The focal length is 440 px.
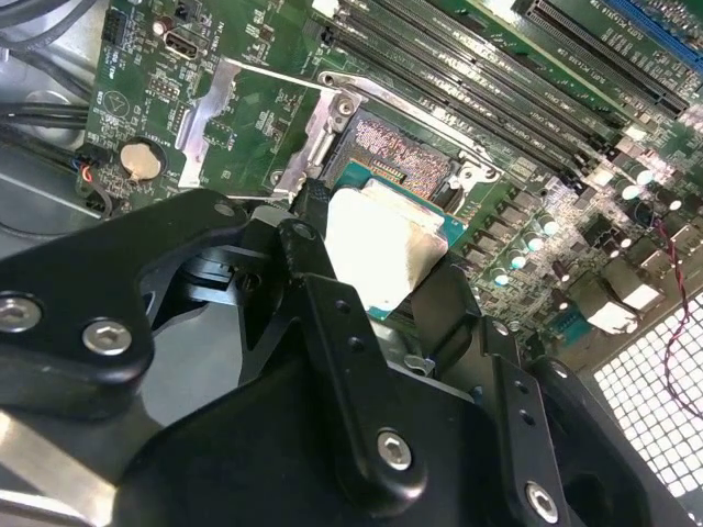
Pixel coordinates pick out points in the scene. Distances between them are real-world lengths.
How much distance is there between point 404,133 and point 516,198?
0.224 ft

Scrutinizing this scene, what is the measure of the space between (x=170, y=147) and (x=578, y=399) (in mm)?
207

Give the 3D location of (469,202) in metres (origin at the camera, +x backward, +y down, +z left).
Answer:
(-0.234, -0.032, -0.064)

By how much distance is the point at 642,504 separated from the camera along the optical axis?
3.23 inches

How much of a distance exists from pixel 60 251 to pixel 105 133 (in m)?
0.177

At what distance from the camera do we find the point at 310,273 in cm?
9.1

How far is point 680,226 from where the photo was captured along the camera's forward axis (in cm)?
22.3

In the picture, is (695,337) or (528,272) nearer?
(695,337)

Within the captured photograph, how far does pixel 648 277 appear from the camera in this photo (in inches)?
9.24

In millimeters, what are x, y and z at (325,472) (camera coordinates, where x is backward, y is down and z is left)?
(-62, 30, 3)

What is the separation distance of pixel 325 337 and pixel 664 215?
0.775 ft

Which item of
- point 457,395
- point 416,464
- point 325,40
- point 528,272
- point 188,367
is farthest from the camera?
point 528,272

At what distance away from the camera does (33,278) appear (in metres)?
0.062

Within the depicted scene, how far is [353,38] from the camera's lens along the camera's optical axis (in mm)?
185

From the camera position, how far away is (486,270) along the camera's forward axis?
0.852 ft

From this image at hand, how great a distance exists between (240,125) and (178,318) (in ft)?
0.463

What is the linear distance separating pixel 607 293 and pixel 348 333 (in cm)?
21.7

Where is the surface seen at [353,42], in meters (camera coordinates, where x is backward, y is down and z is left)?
(-0.187, -0.094, -0.002)

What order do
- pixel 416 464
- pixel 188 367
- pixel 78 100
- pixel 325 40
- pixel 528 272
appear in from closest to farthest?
pixel 416 464
pixel 325 40
pixel 188 367
pixel 78 100
pixel 528 272

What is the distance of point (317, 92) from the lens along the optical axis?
20.3 centimetres

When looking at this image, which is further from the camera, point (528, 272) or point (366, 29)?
point (528, 272)

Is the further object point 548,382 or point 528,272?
point 528,272

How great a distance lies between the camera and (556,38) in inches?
7.16
